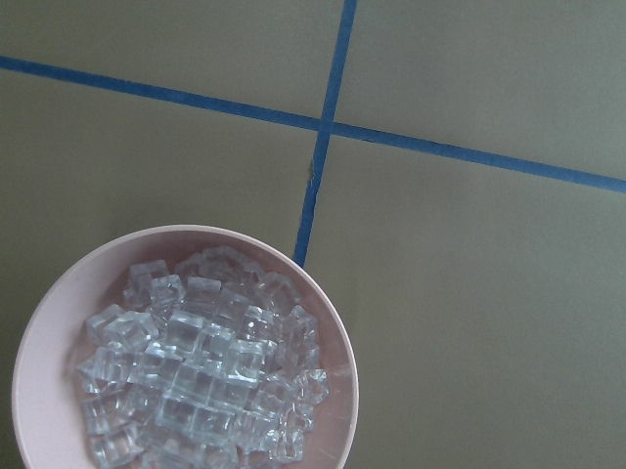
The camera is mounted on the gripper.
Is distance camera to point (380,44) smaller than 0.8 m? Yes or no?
yes
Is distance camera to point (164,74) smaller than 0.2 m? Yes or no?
no
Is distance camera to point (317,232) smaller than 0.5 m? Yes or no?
yes
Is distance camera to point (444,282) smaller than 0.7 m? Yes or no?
yes
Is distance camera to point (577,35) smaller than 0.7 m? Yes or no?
yes
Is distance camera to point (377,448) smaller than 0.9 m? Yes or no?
yes
